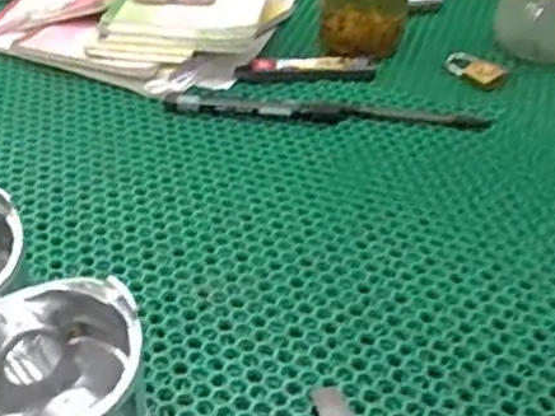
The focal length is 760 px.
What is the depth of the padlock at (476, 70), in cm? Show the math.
Edge pixels: (446, 59), (502, 80)
True size ≈ 5.5 cm
Apparent size = √((502 − 446)² + (80 − 59)²) = 60 px
Distance = focal length × true size ÷ apparent size = 760 × 5.5 ÷ 60 = 69.7 cm
